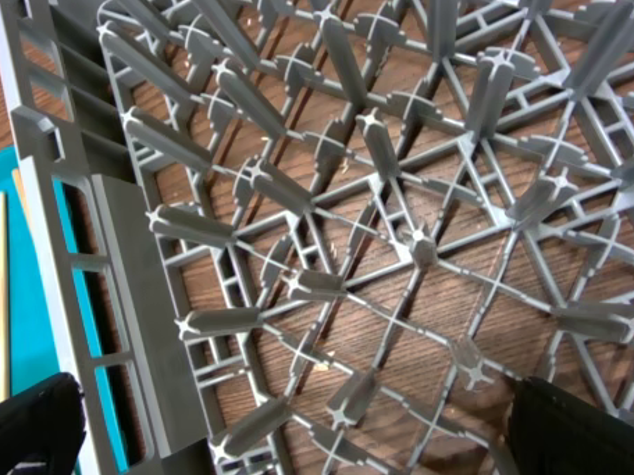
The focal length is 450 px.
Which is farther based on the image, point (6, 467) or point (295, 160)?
point (295, 160)

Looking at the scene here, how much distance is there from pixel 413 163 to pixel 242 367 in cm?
15.6

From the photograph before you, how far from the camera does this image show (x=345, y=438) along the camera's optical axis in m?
0.25

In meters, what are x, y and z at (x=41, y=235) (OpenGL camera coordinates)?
(-0.131, 0.001, -0.206)

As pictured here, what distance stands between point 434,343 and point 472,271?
0.149 ft

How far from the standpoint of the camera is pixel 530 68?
0.772 feet

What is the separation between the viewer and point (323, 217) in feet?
0.88

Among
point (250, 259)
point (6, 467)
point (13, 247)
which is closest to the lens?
point (6, 467)

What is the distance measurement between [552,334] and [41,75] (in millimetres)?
310

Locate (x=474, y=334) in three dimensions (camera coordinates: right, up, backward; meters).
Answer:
(0.082, -0.051, -0.240)

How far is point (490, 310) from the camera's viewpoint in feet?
0.80

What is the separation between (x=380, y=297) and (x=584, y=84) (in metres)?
0.15

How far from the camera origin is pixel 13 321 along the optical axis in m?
0.32

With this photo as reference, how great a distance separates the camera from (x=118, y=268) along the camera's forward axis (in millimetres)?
241

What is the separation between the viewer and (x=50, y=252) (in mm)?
203

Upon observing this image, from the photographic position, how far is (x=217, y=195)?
296 millimetres

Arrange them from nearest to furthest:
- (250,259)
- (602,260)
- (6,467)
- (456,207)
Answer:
(6,467) < (602,260) < (456,207) < (250,259)

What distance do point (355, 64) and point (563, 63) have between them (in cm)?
11.0

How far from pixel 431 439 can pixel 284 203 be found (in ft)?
0.48

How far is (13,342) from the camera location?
32.1cm

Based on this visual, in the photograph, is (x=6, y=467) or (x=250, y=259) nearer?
(x=6, y=467)

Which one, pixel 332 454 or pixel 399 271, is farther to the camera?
pixel 399 271

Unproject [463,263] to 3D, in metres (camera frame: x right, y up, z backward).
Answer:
(0.079, -0.014, -0.247)
